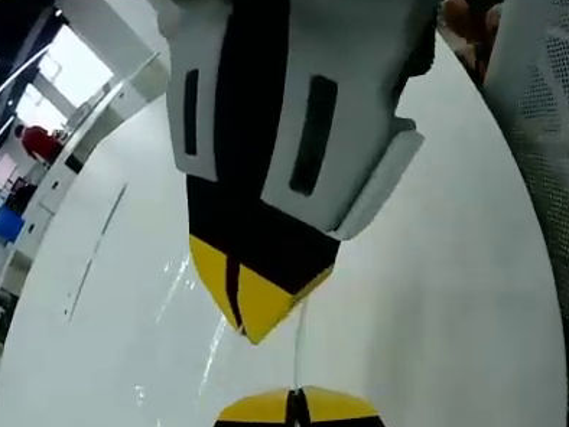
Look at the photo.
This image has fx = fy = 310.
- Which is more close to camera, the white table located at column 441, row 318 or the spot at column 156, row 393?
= white table located at column 441, row 318
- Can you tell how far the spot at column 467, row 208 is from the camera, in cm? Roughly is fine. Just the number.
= 18
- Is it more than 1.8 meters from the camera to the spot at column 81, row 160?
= yes
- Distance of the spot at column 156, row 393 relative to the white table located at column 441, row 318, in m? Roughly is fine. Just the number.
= 0.24
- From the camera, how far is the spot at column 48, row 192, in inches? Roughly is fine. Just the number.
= 78
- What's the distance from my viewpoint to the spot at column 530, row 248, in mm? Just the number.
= 143
